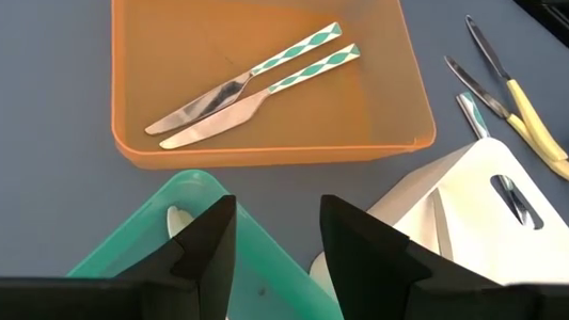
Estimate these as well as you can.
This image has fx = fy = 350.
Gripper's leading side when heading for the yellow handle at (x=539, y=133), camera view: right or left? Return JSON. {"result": "right"}
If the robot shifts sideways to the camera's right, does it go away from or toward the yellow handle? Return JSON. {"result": "toward"}
